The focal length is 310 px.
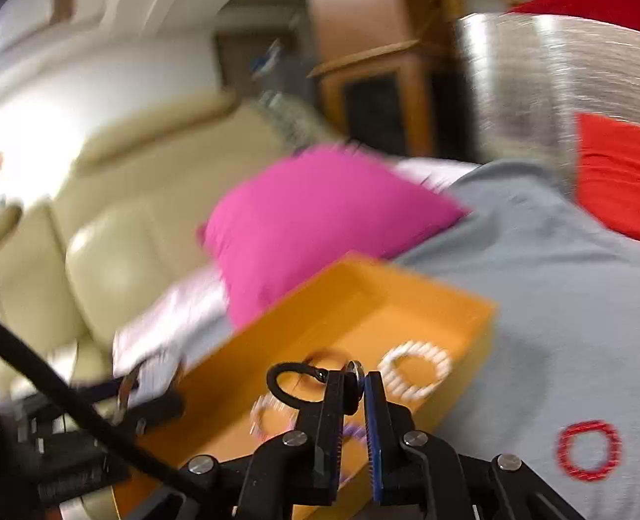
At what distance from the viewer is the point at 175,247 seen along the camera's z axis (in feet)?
1.951

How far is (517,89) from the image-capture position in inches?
27.86

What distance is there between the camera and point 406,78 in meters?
0.789

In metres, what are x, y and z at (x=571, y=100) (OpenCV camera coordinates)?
(0.726, -0.526, 0.582)

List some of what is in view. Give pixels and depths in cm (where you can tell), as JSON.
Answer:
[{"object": "red bead bracelet", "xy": [590, 451]}, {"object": "grey cloth", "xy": [592, 308], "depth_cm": 26.4}]

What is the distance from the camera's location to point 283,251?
15.16 inches

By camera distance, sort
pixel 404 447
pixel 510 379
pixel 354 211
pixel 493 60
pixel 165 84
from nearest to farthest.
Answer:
1. pixel 404 447
2. pixel 510 379
3. pixel 354 211
4. pixel 493 60
5. pixel 165 84

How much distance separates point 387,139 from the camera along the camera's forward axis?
97.1 centimetres

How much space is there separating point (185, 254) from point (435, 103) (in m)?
0.857

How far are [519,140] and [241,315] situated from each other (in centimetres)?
99.0

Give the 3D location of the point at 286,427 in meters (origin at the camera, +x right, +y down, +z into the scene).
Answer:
(-0.033, 0.150, 0.244)

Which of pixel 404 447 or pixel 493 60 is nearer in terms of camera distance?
pixel 404 447

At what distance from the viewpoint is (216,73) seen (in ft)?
12.405

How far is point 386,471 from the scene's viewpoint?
0.206 ft

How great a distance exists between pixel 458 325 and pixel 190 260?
1.742 feet

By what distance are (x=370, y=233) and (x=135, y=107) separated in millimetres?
4344

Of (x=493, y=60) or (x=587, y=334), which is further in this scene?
(x=493, y=60)

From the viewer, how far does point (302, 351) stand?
33.1 centimetres
